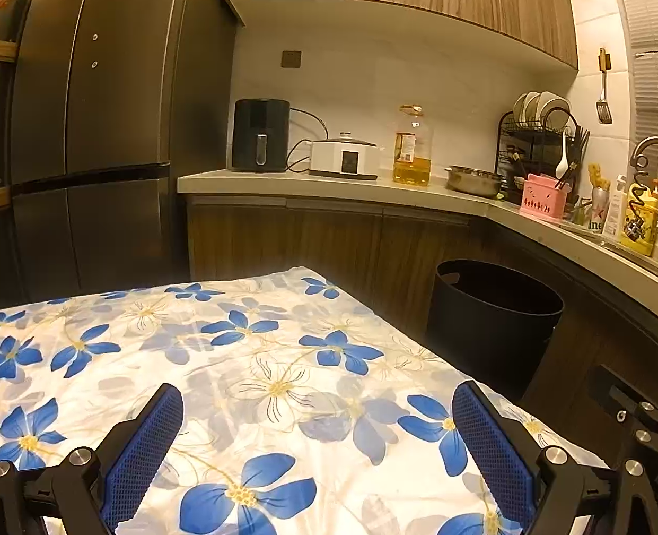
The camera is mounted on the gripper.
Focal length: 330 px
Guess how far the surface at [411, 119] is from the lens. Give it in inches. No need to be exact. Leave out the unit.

48

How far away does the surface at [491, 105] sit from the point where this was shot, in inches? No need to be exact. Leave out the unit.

54

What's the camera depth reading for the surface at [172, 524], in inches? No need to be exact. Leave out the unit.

6

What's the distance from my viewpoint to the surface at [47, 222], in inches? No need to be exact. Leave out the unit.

31

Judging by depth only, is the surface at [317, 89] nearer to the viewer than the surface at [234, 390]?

No

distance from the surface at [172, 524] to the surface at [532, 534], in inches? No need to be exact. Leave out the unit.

9

